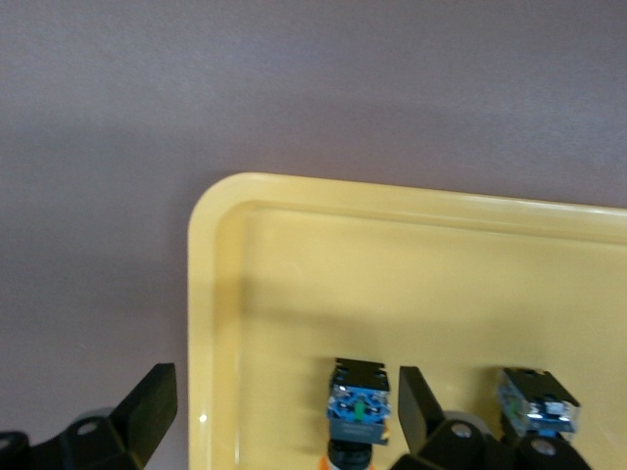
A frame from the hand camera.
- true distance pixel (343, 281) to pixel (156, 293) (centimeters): 12.1
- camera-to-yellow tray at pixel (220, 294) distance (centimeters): 21.8
